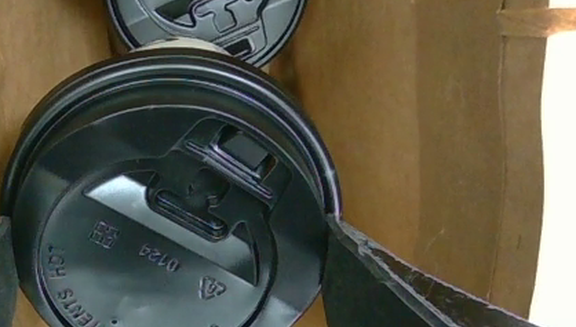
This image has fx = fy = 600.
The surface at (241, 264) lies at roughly 14.7 cm from the camera.
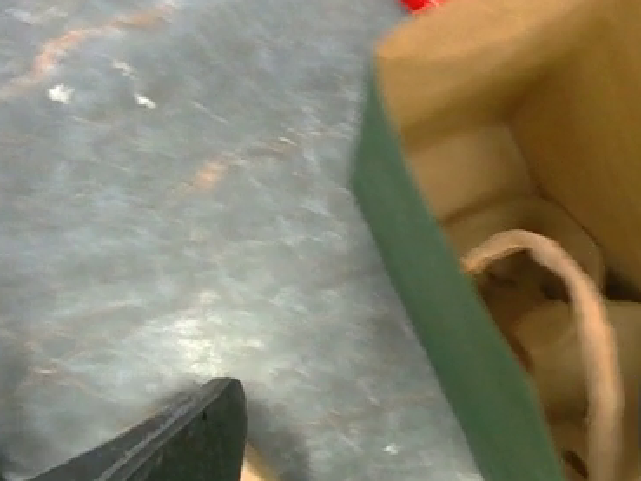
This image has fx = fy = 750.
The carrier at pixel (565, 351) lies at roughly 36.1 cm from the camera.
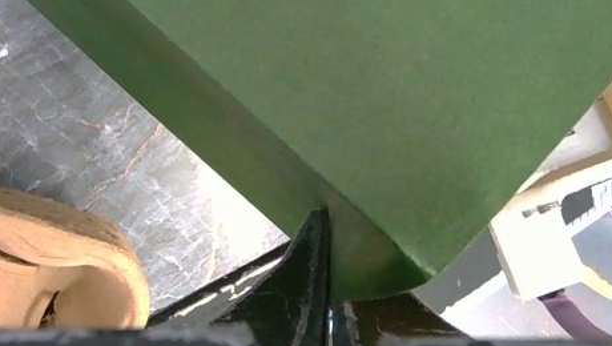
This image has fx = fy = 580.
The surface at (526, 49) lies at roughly 9.6 cm from the camera.
